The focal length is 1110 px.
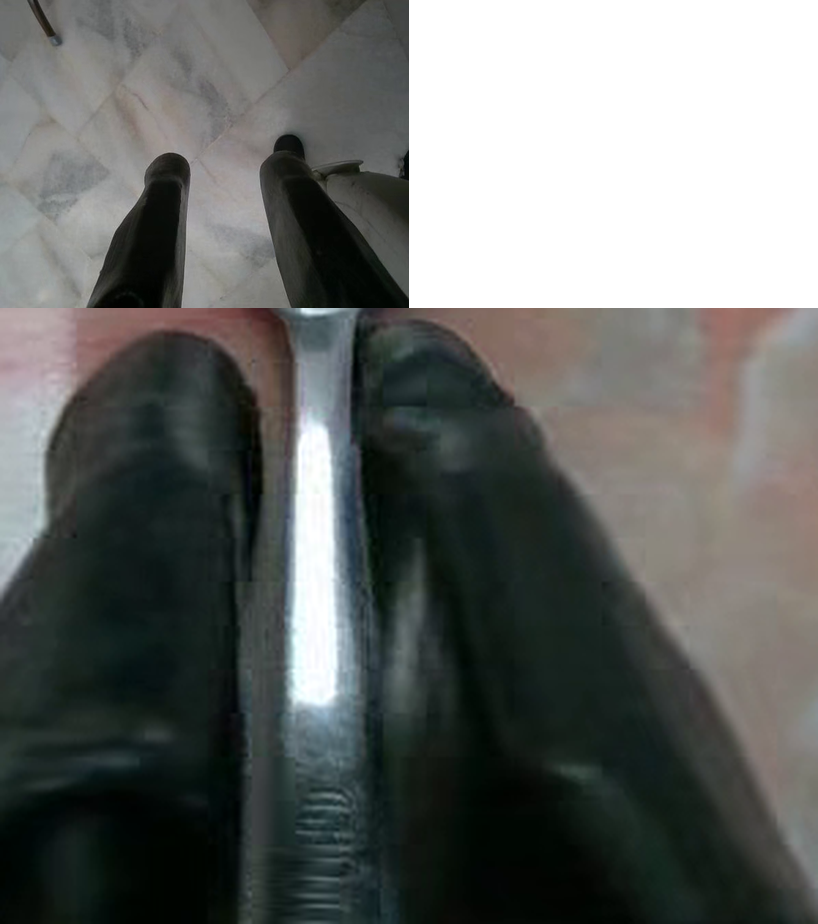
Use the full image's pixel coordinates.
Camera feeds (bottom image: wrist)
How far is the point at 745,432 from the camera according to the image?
4.71 inches

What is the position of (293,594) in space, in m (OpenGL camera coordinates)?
(-0.010, 0.002, -0.100)

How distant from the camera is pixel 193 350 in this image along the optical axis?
0.100 m

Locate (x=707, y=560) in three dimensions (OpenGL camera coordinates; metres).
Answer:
(0.028, 0.006, -0.112)

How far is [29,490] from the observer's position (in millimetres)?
95

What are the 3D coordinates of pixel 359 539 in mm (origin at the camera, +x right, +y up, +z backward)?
(-5, 7, -103)

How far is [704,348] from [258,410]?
0.049 meters

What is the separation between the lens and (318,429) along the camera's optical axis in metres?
0.108

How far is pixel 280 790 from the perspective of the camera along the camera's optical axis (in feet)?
0.295

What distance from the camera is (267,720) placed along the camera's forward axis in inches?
3.73

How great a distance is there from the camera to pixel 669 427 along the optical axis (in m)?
0.117

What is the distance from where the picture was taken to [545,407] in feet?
0.371

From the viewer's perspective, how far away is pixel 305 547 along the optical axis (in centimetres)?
10.2
